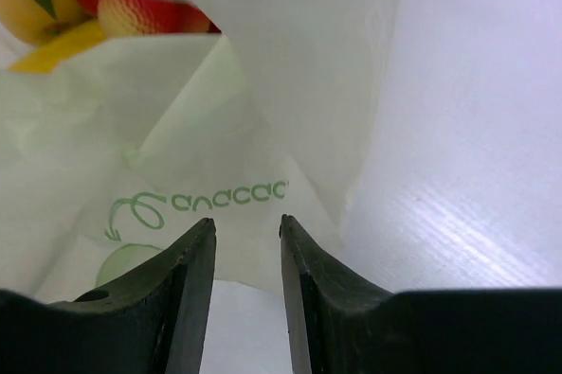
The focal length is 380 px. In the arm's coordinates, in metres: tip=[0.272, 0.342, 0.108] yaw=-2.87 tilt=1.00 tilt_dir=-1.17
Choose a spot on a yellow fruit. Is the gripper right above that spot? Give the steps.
Yellow fruit: pixel (22, 15)
Where the gripper would land: (276, 223)
Gap right in the picture ~ -0.147 m
Gap up in the picture ~ 0.125 m
Picture right, in the arm's axes = (cos(yaw), sin(yaw)) = (cos(-2.87), sin(-2.87)) = (-0.963, -0.268)
Picture up, in the arm's axes = (-sin(yaw), cos(yaw)) = (0.268, -0.963)
Move = gap right * picture right + gap up * picture up = -0.147 * (-0.963, -0.268) + 0.125 * (0.268, -0.963) = (0.175, -0.081) m
New position = tip + move = (0.272, 0.342) + (0.175, -0.081) = (0.447, 0.261) m
Length of the move = sqrt(0.175**2 + (-0.081)**2) = 0.193 m
Lined up (within 0.02 m)? 0.193 >= 0.02, so no
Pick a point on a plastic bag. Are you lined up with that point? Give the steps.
Plastic bag: pixel (98, 159)
Where the gripper would land: (276, 223)
Gap right in the picture ~ -0.107 m
Gap up in the picture ~ 0.039 m
Picture right, in the arm's axes = (cos(yaw), sin(yaw)) = (cos(-2.87), sin(-2.87)) = (-0.963, -0.268)
Picture up, in the arm's axes = (-sin(yaw), cos(yaw)) = (0.268, -0.963)
Move = gap right * picture right + gap up * picture up = -0.107 * (-0.963, -0.268) + 0.039 * (0.268, -0.963) = (0.113, -0.009) m
New position = tip + move = (0.272, 0.342) + (0.113, -0.009) = (0.385, 0.333) m
Length of the move = sqrt(0.113**2 + (-0.009)**2) = 0.113 m
Lined up (within 0.02 m)? 0.113 >= 0.02, so no
